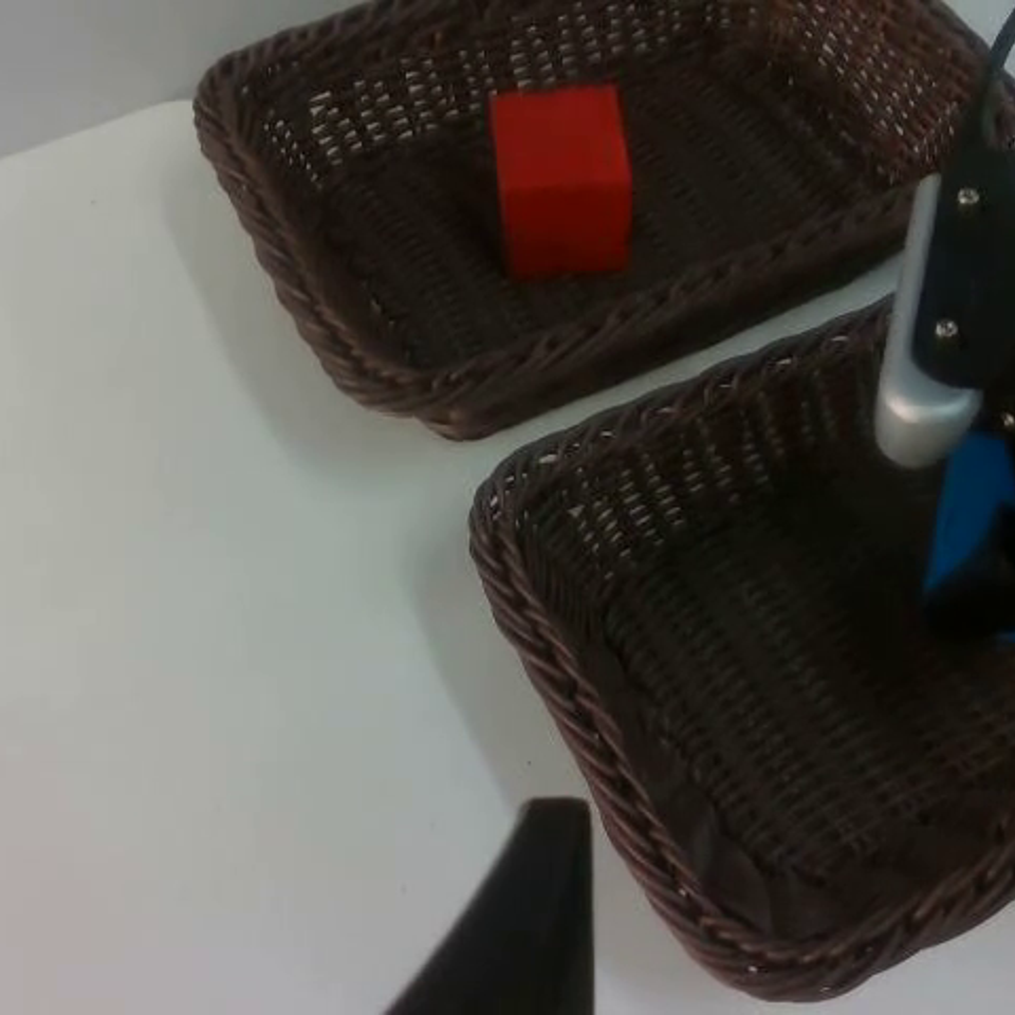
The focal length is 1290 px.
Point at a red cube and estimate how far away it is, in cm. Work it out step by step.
Location: (563, 168)
Endpoints: (555, 91), (574, 271)
Apparent size = √((574 - 555)² + (271 - 91)²) = 181 px
Real size ≈ 6.8 cm
Depth = focal length × real size / apparent size = 1290 × 6.8 / 181 = 48.5 cm
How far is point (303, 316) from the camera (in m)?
0.45
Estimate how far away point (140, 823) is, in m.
0.43
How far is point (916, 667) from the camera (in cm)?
44.6
